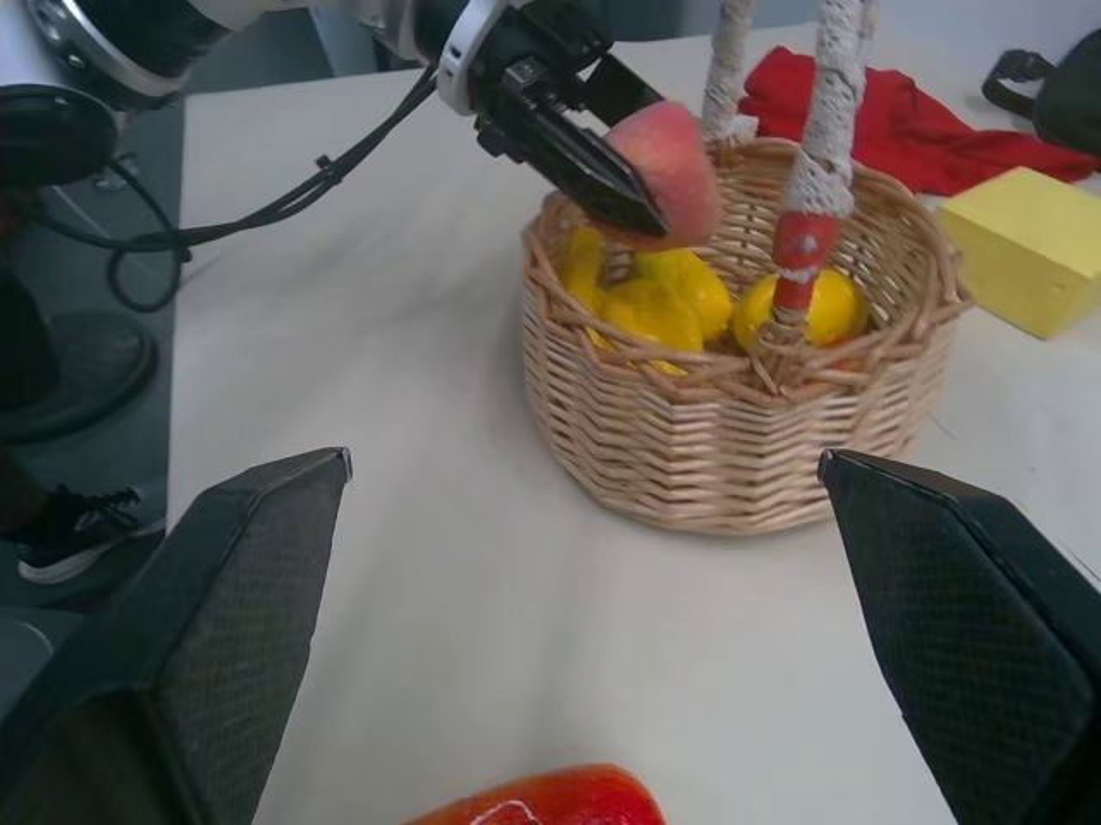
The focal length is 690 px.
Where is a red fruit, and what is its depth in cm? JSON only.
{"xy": [659, 138], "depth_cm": 25.4}
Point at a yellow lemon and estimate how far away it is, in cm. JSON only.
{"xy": [682, 270], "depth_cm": 36.6}
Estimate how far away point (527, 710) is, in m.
0.258
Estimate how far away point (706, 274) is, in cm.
36.5
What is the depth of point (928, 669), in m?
0.074
